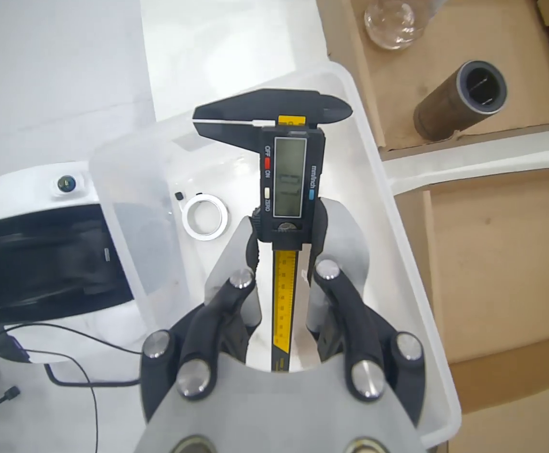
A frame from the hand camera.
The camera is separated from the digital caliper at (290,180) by 10.7 centimetres.
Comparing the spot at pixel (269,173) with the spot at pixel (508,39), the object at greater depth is the spot at pixel (508,39).
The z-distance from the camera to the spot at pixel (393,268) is 18.7 centimetres.
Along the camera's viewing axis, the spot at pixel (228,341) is 7.6 centimetres out.
